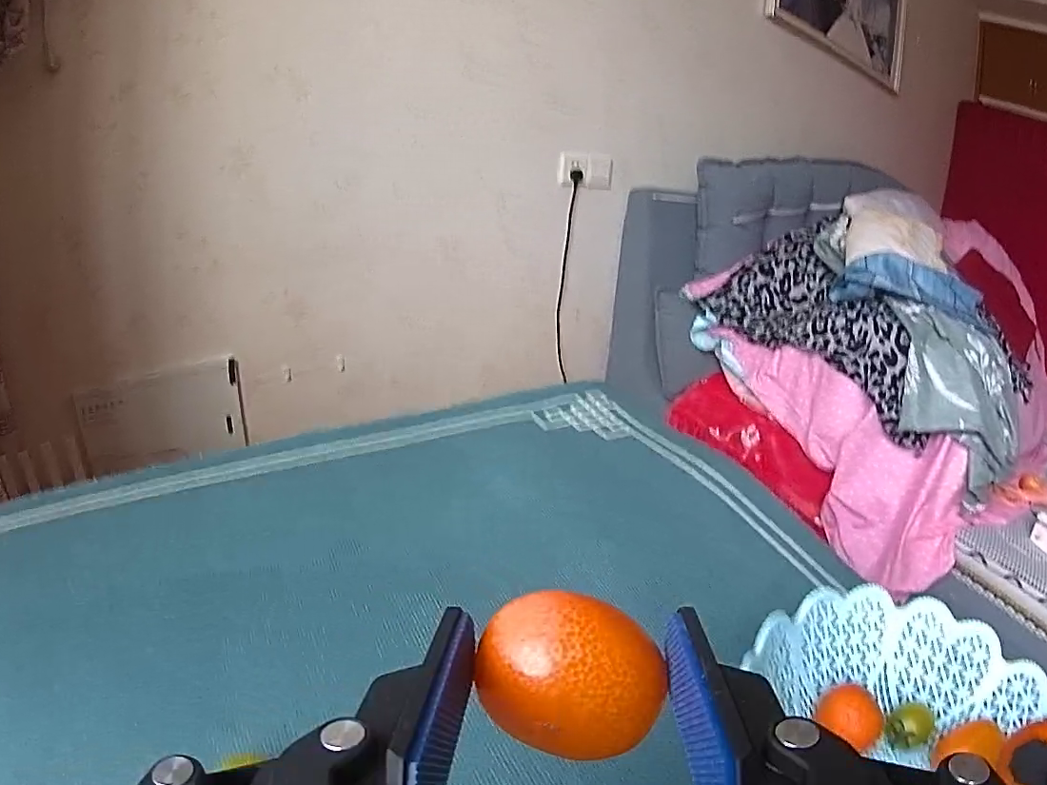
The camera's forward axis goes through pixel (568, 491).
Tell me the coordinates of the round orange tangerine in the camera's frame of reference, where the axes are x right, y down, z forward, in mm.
1, 38, 110
